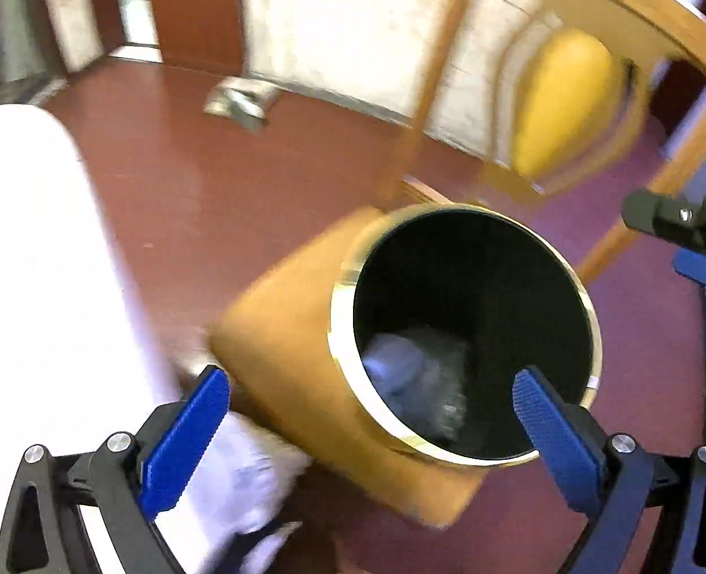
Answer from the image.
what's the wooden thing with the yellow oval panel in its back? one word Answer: Chair
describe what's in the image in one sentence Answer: A gripper with blue pads is over a black-lined bin with a shiny gold rim, which sits on a wooden chair beside a white surface in a room with a reddish-brown floor.
How much farther off is the surface at (185, 19) than the bin located at (348, 338)? Answer: 101cm
Q: distance between the surface at (478, 489) and the bin located at (348, 338)? Answer: 79cm
What's the range from the camera to the surface at (612, 52)? Answer: 26cm
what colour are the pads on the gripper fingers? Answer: Blue
